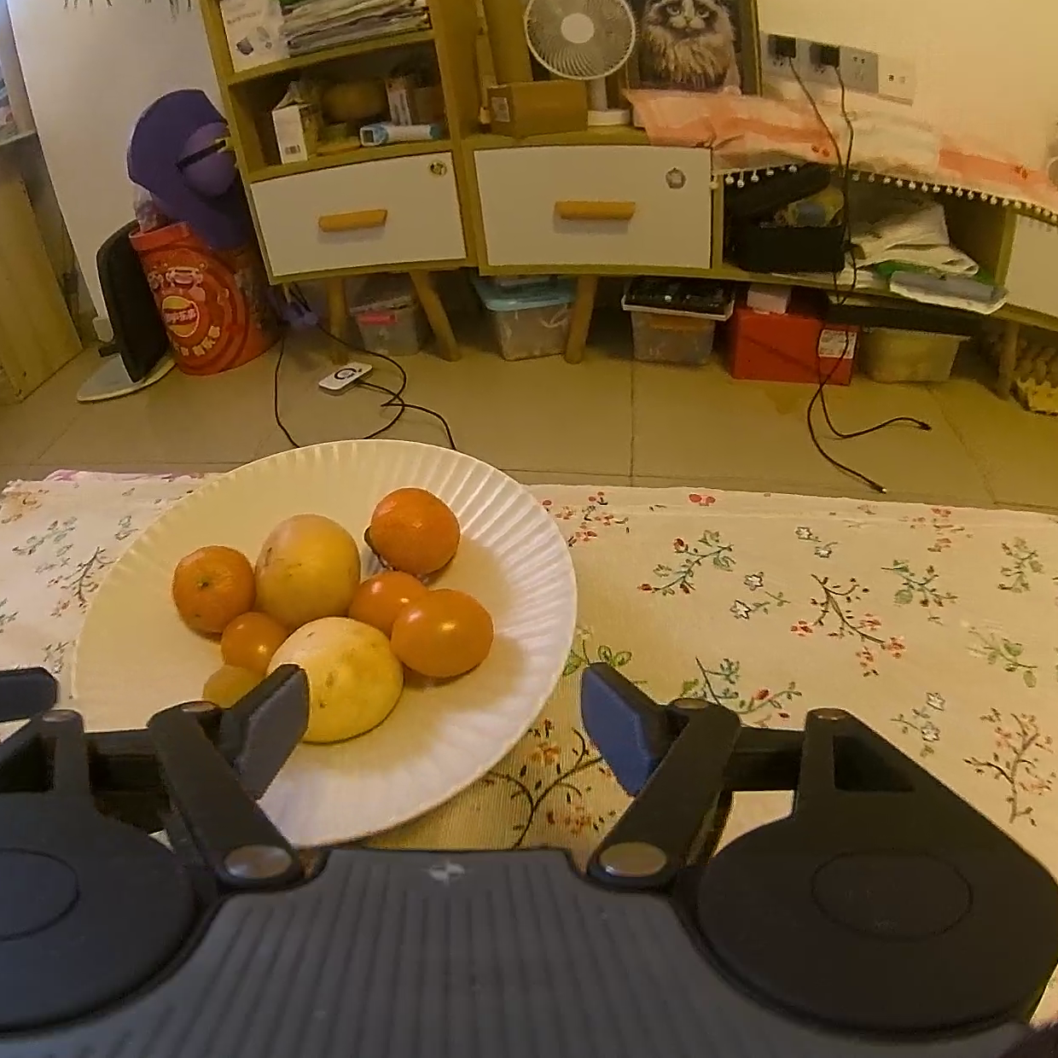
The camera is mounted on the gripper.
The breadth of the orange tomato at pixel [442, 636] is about 33 mm.
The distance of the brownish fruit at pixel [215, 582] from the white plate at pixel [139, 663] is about 49 mm.
